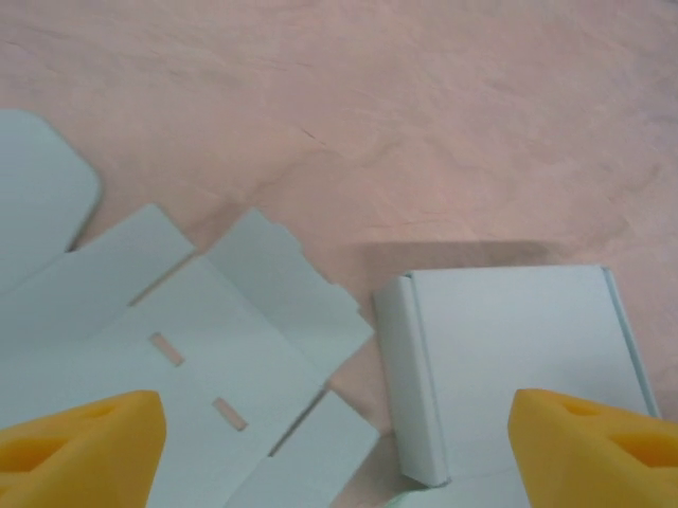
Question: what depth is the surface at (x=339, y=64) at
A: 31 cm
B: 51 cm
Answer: A: 31 cm

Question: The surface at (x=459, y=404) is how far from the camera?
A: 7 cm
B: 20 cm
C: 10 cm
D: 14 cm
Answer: B: 20 cm

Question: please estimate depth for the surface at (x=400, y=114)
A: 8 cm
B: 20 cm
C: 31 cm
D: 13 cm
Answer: C: 31 cm

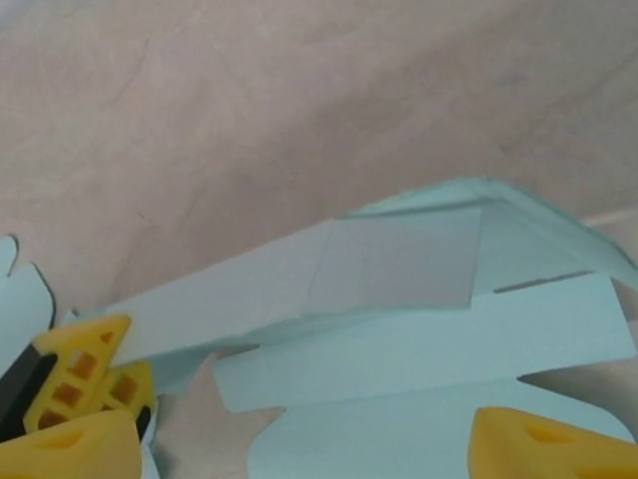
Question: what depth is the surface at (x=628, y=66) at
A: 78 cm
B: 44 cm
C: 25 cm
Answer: C: 25 cm

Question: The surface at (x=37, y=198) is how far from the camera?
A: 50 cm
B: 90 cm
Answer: A: 50 cm

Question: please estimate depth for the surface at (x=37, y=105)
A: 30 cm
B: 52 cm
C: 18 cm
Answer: B: 52 cm

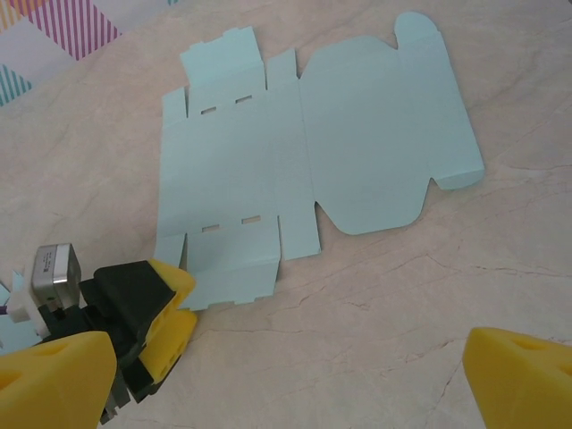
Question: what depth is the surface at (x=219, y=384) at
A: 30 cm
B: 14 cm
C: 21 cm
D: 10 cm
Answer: A: 30 cm

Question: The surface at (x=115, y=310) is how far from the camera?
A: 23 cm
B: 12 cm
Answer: A: 23 cm

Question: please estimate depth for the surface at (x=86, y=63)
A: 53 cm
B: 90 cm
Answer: A: 53 cm

